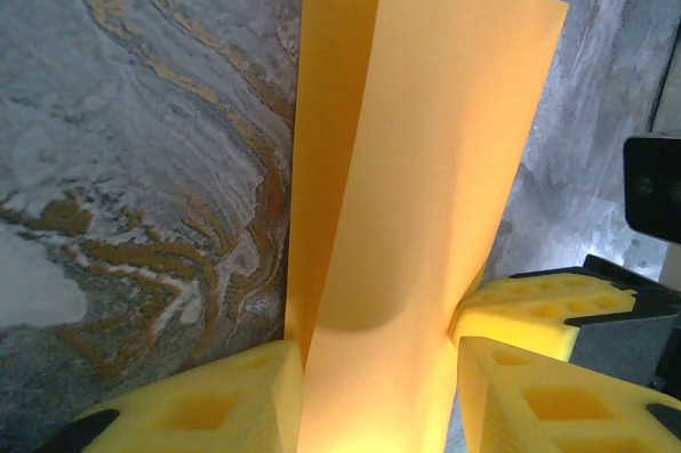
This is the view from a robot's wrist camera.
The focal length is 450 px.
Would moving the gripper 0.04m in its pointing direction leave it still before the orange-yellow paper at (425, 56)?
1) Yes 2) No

2

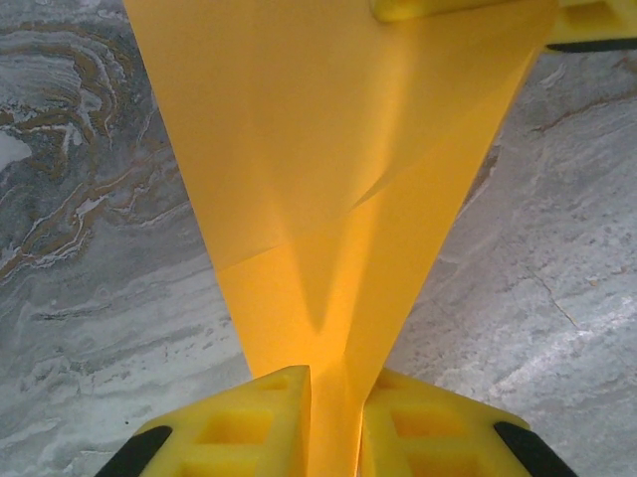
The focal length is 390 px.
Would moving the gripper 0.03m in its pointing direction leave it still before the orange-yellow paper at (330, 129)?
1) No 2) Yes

2

